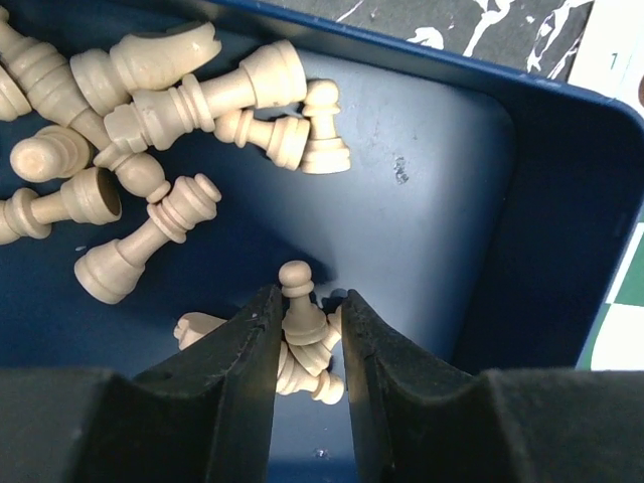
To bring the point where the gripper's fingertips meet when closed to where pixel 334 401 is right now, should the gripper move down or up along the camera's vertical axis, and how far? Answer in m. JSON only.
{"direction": "down", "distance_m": 0.042}

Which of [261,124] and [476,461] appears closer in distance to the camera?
[476,461]

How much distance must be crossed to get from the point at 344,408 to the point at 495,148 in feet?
0.383

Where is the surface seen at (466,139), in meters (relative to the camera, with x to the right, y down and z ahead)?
(0.051, -0.036, 0.154)

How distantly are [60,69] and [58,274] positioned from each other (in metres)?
0.065

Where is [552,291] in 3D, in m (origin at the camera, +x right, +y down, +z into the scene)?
(0.070, 0.015, 0.132)

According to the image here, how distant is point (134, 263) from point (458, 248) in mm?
115

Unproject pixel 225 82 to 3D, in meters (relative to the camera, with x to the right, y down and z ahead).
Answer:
(-0.026, -0.043, 0.118)

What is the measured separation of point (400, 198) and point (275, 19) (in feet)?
0.276

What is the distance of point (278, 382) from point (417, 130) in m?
0.100

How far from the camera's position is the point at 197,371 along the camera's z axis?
77 millimetres

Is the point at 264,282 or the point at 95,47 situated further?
the point at 264,282

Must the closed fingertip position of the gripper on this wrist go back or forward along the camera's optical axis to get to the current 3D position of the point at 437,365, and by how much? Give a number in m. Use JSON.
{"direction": "back", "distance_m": 0.067}

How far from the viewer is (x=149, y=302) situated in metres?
0.149

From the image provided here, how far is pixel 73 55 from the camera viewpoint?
0.400 feet

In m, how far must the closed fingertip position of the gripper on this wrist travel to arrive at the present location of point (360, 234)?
0.029

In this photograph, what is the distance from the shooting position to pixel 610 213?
11.5 cm

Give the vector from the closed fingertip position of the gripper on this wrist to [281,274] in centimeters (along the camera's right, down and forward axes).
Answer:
(-1.0, -0.8, 0.0)

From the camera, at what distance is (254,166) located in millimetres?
142

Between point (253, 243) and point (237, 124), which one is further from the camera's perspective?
point (253, 243)

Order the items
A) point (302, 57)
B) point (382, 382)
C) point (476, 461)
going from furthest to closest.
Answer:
point (302, 57)
point (382, 382)
point (476, 461)

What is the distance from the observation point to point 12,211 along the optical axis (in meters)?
0.120

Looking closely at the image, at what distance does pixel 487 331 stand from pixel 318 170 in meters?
0.088

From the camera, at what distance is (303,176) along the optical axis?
146 mm

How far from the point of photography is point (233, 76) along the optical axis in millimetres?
119

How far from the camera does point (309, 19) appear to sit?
0.082 meters

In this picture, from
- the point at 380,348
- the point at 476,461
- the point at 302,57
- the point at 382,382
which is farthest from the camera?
the point at 302,57
